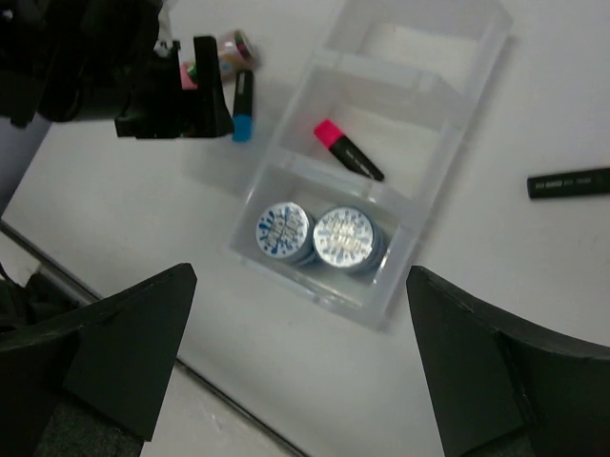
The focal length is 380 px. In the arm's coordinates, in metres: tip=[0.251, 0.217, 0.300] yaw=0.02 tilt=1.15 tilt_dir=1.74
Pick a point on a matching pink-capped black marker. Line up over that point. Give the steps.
Matching pink-capped black marker: at (329, 133)
Where the gripper would land: (394, 306)
Error right in the picture ≈ -0.064 m
Error up in the picture ≈ 0.203 m
Picture right, in the arm's axes = (cos(yaw), sin(yaw)) = (cos(0.02), sin(0.02)) = (1.000, 0.020)
Picture up, in the arm's axes = (-sin(yaw), cos(yaw)) = (-0.020, 1.000)
Move = error right × picture right + error up × picture up = -0.064 × (1.000, 0.020) + 0.203 × (-0.020, 1.000) = (-0.068, 0.202) m
New position = tip + move = (0.251, 0.217) + (-0.068, 0.202) = (0.183, 0.419) m
Length of the move = √((-0.068)² + 0.202²) = 0.213 m
Lined up before the move (within 0.02 m)? 0.213 ≥ 0.02, so no
